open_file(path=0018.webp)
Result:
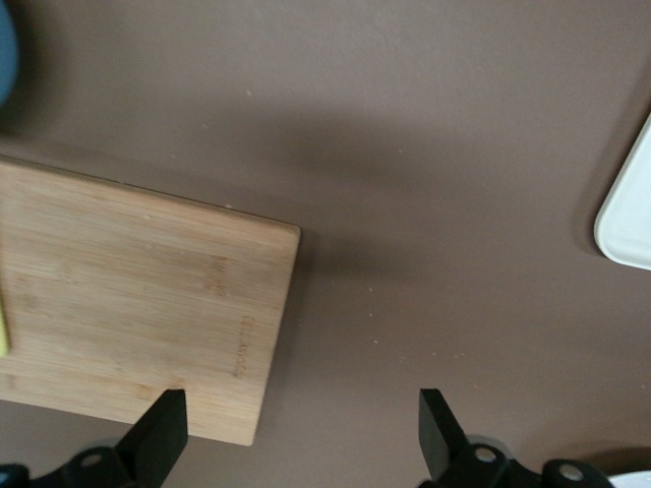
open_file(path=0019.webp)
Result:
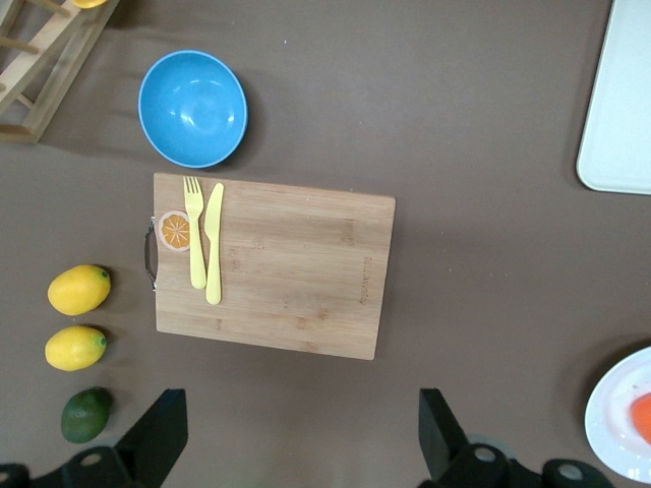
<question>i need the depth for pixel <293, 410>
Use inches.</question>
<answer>24.1</answer>
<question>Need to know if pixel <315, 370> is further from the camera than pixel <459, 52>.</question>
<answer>yep</answer>
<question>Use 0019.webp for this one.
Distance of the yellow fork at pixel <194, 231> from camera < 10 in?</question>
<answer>nope</answer>
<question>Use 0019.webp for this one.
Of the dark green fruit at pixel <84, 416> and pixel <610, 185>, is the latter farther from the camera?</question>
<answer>nope</answer>
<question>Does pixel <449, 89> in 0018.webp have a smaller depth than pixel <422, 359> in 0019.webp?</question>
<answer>yep</answer>
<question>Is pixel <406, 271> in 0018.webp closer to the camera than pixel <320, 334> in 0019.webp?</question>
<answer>yep</answer>
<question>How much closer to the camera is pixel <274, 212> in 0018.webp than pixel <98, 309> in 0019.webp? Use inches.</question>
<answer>11.5</answer>
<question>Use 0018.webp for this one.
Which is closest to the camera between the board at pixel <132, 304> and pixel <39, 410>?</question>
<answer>board at pixel <132, 304></answer>
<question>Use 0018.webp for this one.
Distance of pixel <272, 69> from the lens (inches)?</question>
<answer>10.6</answer>
